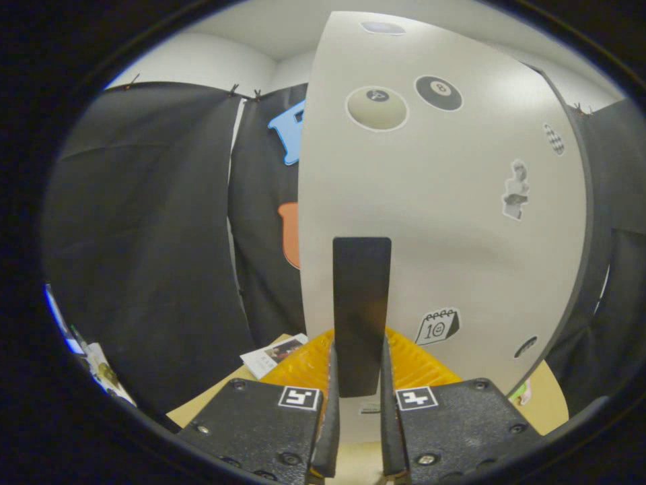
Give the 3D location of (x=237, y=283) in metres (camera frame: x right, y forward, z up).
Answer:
(-0.412, 0.984, -0.218)

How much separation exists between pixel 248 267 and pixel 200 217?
0.330 m

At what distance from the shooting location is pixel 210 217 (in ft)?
2.867

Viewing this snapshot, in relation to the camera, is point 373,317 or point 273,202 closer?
point 373,317

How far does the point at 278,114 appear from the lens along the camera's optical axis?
2.924 feet

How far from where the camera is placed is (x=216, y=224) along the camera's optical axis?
35.18 inches

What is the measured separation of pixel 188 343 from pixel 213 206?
71.6cm

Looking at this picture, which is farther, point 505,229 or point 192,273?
point 192,273

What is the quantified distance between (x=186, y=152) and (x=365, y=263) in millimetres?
1006

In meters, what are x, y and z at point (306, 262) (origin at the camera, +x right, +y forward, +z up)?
(-0.012, 0.152, -0.016)

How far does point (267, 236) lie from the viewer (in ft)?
2.891

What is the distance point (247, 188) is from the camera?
90.5cm

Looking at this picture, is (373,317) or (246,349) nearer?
(373,317)

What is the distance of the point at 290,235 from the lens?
0.840 metres

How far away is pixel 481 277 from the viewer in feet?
0.512

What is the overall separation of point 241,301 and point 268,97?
1205 mm

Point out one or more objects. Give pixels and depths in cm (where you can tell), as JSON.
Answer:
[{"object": "small printed card", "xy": [273, 353], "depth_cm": 60.0}, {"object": "shoe cabinet door", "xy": [453, 222]}, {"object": "light wooden tabletop", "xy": [548, 404]}, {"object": "dark upright bar handle", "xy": [361, 296], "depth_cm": 12.1}]

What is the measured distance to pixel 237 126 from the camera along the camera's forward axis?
94.3 centimetres
